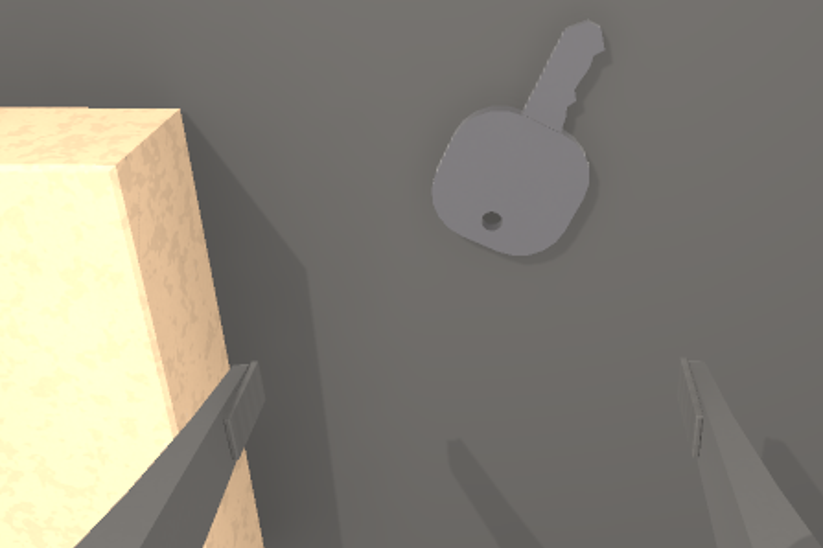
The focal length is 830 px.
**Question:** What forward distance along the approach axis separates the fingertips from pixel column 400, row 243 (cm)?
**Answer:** Roughly 3.9 cm.

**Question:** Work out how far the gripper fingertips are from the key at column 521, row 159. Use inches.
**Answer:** I estimate 1.7 in.

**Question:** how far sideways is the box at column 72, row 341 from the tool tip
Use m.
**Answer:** Should be 0.067 m left.

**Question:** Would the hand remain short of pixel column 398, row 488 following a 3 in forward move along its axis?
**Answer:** nope

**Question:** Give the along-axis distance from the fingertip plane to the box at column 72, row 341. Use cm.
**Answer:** Close to 1.0 cm.

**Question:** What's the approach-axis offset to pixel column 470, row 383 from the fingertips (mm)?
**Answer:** Something like 39 mm.

